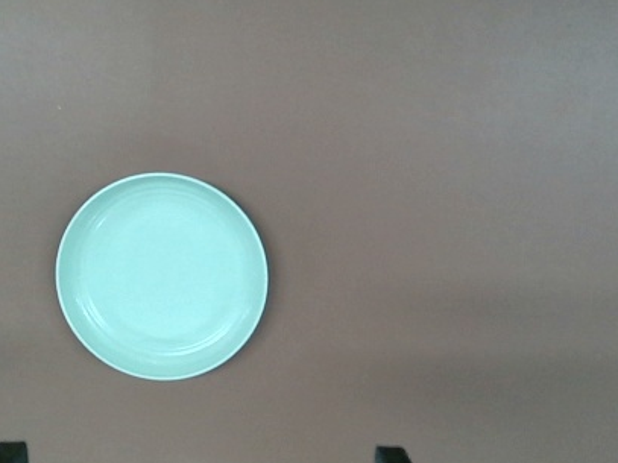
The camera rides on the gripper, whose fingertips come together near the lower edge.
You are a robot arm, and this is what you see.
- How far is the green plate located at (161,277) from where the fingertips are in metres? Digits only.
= 0.412
